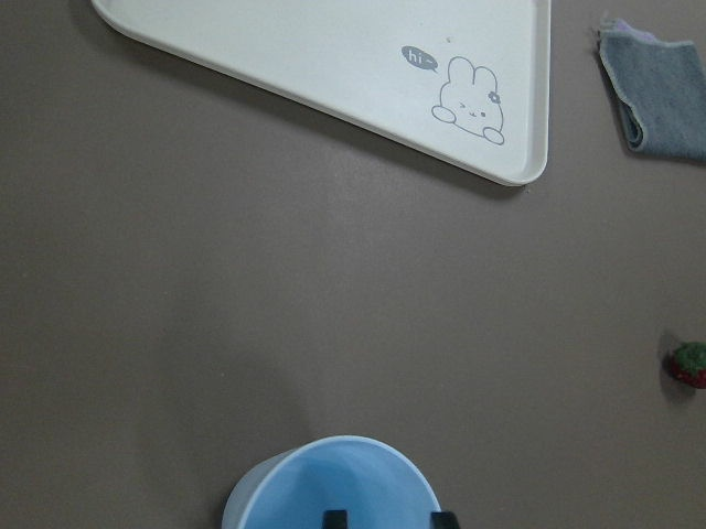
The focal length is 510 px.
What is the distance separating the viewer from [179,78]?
285mm

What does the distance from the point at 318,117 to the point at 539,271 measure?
17.8 cm

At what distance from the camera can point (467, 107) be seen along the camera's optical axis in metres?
0.362

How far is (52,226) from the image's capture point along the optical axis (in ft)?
0.782

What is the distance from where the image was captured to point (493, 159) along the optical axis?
0.357 meters

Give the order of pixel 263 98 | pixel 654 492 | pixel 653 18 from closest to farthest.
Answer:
pixel 263 98 < pixel 654 492 < pixel 653 18

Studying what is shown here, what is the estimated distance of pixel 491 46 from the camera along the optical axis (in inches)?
15.42

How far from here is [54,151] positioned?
0.249m

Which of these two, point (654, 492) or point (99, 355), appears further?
point (654, 492)

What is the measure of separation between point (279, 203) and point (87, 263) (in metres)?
0.101

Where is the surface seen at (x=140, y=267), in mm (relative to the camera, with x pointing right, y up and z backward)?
(-103, 0, -248)

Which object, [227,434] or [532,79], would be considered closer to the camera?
[227,434]

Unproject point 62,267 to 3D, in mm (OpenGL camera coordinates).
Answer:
(-133, 0, -235)

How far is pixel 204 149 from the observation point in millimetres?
279

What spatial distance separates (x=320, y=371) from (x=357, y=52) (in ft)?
0.689

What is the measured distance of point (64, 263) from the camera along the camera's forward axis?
0.236 m

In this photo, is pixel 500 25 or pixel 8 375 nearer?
pixel 8 375

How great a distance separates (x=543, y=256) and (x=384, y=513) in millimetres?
211

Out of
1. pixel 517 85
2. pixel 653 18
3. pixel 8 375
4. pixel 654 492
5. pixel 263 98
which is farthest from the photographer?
pixel 653 18

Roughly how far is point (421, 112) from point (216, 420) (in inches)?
9.12

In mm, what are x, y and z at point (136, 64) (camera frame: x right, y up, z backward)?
(-118, 110, -278)

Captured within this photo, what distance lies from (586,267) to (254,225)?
0.774 feet

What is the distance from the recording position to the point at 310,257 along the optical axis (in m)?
0.284
